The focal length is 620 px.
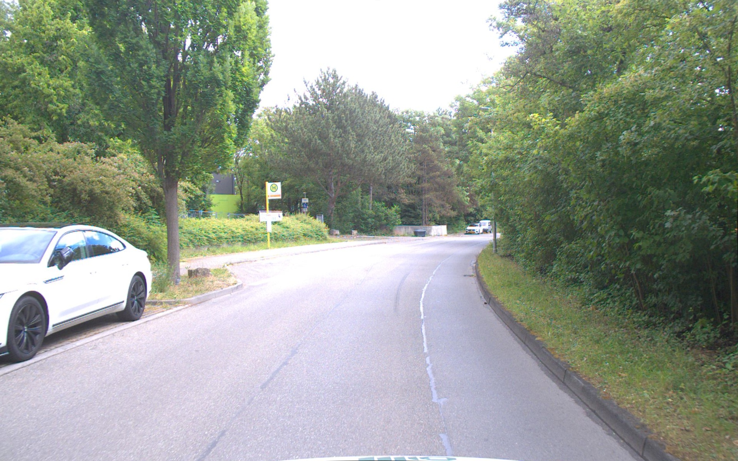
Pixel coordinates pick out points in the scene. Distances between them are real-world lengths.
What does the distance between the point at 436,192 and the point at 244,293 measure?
5733 cm

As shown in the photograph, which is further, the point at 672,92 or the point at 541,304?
the point at 541,304

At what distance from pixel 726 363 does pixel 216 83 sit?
9.80m

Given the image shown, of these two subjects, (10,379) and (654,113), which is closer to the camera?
(10,379)

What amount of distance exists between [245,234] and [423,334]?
81.5ft

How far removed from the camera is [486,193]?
22.8 meters

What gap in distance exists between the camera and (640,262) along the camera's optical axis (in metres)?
8.31

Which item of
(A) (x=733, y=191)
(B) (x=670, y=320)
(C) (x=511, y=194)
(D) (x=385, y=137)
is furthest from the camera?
(D) (x=385, y=137)

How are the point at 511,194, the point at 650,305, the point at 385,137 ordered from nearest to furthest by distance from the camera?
the point at 650,305 < the point at 511,194 < the point at 385,137

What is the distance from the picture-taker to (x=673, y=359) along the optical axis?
6.10 metres

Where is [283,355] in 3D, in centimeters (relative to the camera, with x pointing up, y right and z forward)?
(-147, -110, 746)

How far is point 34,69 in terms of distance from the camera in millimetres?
19842

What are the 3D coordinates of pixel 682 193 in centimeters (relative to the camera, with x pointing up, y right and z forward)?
(39, 372, 751)

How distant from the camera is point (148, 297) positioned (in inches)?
386

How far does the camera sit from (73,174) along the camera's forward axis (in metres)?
16.0

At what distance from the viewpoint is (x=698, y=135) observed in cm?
678

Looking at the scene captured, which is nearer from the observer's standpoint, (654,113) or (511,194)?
(654,113)

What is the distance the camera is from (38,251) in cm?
708

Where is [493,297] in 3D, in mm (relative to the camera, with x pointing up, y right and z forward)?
(-1323, 2333, 12236)

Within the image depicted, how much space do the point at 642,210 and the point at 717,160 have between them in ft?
3.79

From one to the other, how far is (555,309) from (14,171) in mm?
11174

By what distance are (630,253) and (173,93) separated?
9547mm

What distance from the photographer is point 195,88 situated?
1222cm
